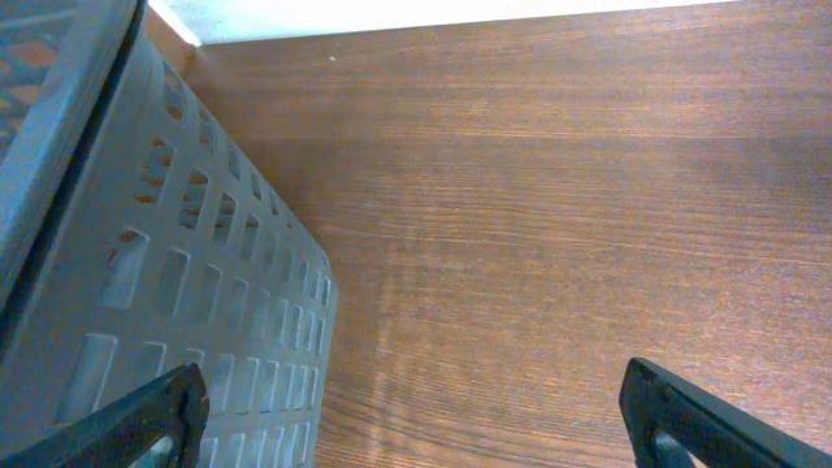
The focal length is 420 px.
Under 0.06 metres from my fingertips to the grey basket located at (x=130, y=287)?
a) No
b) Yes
a) No
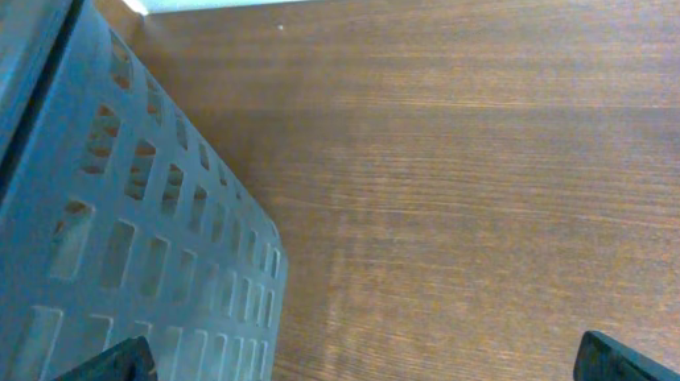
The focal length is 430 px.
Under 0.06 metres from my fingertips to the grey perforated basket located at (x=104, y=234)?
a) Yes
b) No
b) No
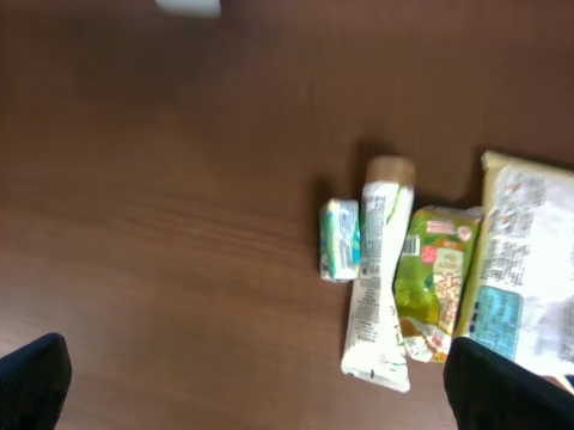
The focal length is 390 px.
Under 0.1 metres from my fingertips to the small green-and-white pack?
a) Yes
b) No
b) No
